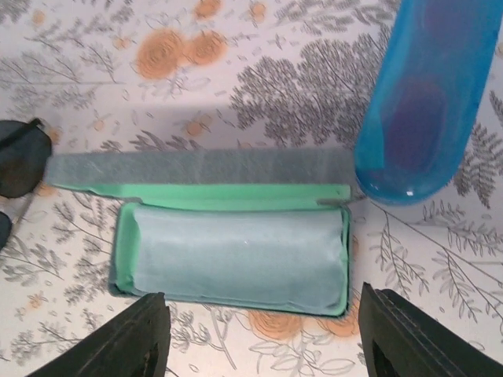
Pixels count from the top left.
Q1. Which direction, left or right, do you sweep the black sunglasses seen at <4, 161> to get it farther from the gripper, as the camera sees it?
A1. left

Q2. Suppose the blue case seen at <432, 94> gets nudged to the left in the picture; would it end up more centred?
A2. yes

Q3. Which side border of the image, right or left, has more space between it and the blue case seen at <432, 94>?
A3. left

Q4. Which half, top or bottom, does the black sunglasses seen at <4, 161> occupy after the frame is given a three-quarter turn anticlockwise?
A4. top

